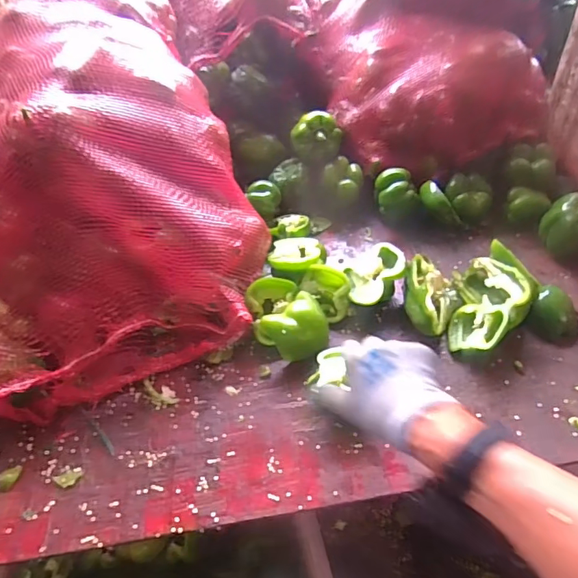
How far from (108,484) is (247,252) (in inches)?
12.91

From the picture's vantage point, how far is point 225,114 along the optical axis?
933 mm

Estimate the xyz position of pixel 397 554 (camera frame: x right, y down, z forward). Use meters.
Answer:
(0.176, 0.433, 0.788)

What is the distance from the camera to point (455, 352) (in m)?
0.633

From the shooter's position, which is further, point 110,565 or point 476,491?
point 110,565

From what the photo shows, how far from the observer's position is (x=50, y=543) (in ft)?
1.616

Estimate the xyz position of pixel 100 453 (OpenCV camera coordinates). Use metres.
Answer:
(-0.218, 0.191, 0.560)

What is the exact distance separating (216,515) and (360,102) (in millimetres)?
701

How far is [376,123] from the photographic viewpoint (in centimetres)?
83.3

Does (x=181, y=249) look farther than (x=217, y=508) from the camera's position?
Yes

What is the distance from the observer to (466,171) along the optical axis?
2.663ft

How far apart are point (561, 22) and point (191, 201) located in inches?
34.70

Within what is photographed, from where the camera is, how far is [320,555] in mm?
535

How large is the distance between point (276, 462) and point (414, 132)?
0.573m

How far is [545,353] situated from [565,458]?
13.9cm

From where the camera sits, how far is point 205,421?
58.0 centimetres

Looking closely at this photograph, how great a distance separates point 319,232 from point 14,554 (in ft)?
1.926

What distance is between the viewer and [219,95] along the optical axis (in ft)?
2.964

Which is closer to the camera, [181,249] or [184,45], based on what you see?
[181,249]

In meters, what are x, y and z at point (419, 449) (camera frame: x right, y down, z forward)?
(0.104, 0.127, 0.384)

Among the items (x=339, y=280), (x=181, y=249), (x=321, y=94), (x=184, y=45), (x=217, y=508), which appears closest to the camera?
(x=217, y=508)

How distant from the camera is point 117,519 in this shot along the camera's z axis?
506 millimetres

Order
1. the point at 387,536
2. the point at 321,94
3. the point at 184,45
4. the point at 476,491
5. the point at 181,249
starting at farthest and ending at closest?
1. the point at 321,94
2. the point at 184,45
3. the point at 387,536
4. the point at 181,249
5. the point at 476,491
